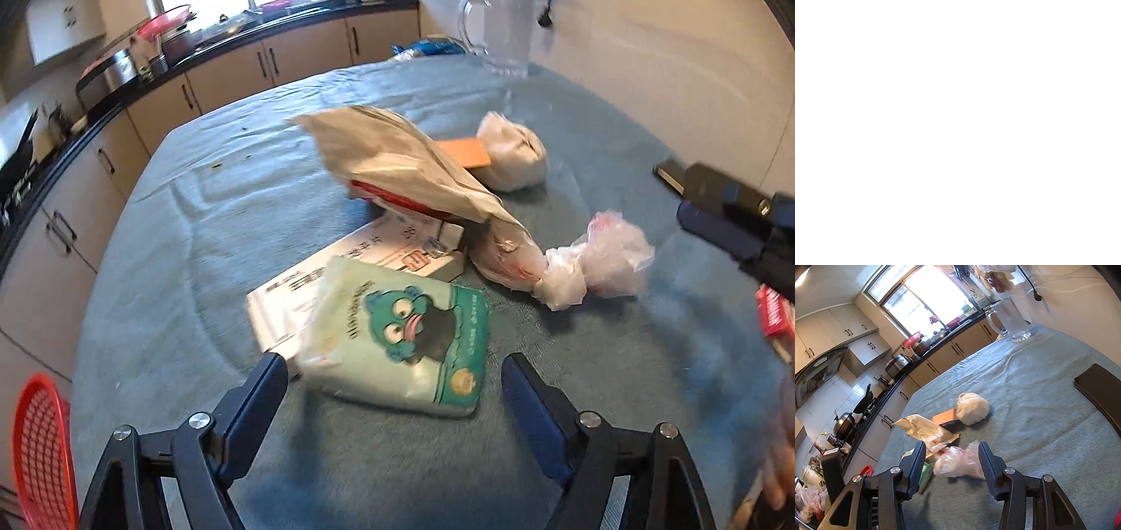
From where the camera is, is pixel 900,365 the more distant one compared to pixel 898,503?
Yes
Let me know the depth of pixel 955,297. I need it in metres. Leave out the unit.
1.55
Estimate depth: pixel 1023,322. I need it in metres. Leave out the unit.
0.35
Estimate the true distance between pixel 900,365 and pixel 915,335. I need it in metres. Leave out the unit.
0.52
